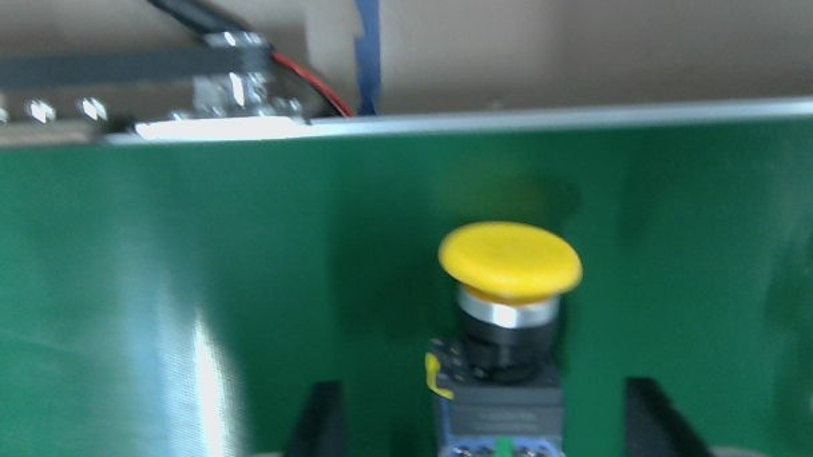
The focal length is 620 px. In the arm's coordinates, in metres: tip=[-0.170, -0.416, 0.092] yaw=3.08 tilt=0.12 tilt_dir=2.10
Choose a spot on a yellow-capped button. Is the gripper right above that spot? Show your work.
Yellow-capped button: at (512, 262)
Spot straight below the gripper: (465, 349)
Offset right in the image ≈ 0.014 m
Offset up in the image ≈ 0.029 m
Image right, in the arm's axes = (cos(yaw), sin(yaw)) = (cos(3.08), sin(3.08)) = (-0.998, 0.062)
Image up, in the arm's axes = (-sin(yaw), cos(yaw)) = (-0.062, -0.998)
Move = offset right · image right + offset up · image up = 0.014 · (-0.998, 0.062) + 0.029 · (-0.062, -0.998) = (-0.016, -0.028) m
Goal = tip + move = (-0.170, -0.416) + (-0.016, -0.028) = (-0.186, -0.444) m
Length of the move = √((-0.016)² + (-0.028)²) = 0.032 m
Lined up (within 0.02 m)? 0.032 ≥ 0.02, so no
